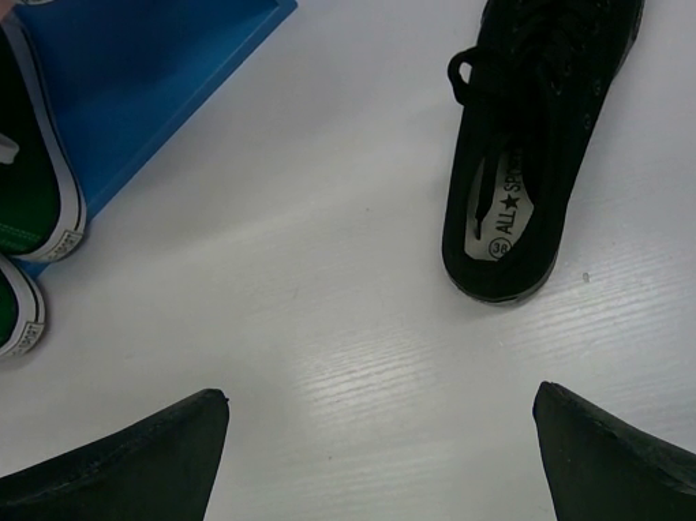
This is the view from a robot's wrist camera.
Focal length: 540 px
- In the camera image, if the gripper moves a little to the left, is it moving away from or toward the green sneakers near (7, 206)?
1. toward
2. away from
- 1
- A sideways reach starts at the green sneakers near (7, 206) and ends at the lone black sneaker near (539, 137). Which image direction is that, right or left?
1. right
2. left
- 1
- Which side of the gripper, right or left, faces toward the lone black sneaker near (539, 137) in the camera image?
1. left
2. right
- 2
